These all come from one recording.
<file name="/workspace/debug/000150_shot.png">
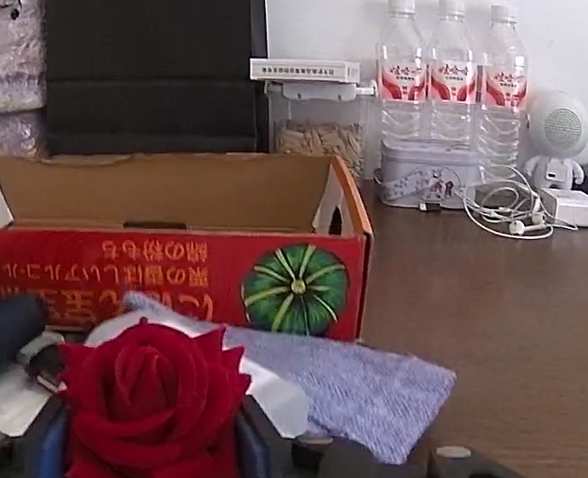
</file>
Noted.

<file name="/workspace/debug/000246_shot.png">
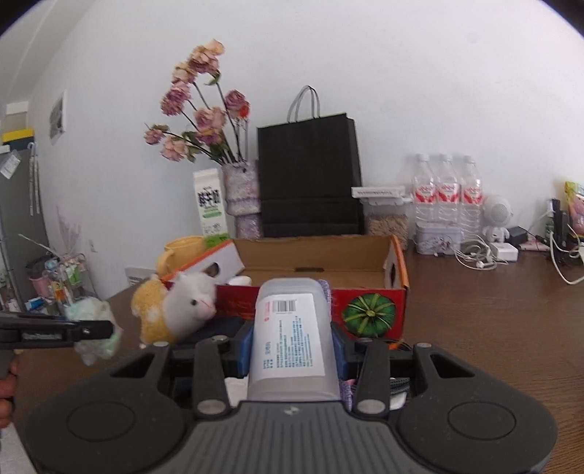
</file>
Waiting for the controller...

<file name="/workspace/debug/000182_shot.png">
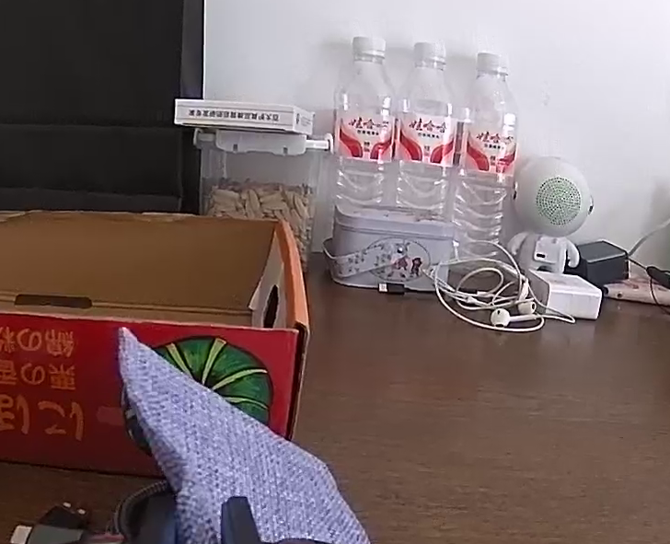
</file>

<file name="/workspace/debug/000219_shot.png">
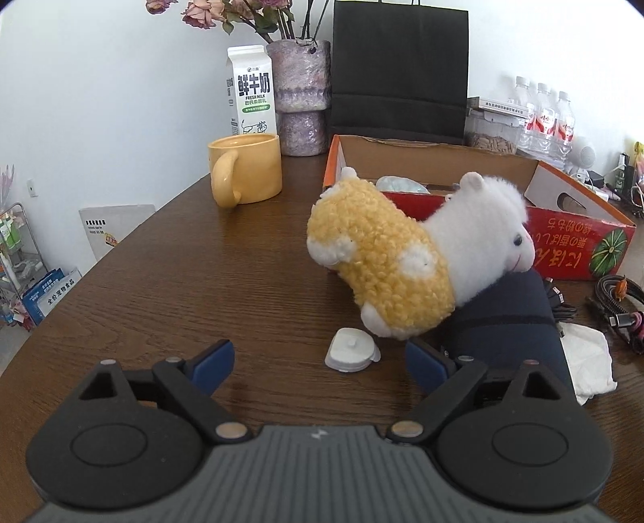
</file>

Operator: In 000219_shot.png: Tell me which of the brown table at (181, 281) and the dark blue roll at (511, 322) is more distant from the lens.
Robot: The brown table is farther.
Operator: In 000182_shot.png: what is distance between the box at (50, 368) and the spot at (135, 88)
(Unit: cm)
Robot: My estimate is 39.5 cm.
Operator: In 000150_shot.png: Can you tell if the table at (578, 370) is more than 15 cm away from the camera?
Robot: yes
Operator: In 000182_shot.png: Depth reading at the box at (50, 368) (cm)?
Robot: Around 24.9 cm.
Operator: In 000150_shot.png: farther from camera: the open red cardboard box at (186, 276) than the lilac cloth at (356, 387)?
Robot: yes
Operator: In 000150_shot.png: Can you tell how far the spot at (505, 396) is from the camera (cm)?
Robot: It's about 32.6 cm away.
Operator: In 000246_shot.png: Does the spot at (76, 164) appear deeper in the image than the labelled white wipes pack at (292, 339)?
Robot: yes
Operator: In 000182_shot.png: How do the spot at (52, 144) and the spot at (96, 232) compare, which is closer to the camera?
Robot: The spot at (96, 232) is closer.
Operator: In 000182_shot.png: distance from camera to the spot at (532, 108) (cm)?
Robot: It's roughly 70.8 cm from the lens.
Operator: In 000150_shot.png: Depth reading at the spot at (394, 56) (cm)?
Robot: That's 73.4 cm.
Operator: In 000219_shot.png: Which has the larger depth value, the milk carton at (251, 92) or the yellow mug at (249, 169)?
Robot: The milk carton.
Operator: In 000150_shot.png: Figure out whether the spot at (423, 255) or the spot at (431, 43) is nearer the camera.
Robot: Looks like the spot at (423, 255).
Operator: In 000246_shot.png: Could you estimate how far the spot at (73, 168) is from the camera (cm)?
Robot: Roughly 126.8 cm.
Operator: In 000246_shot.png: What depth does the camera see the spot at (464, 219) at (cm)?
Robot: 57.2 cm.
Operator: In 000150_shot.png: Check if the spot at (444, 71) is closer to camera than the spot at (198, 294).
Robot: no
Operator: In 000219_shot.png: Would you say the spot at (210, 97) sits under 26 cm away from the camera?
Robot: no
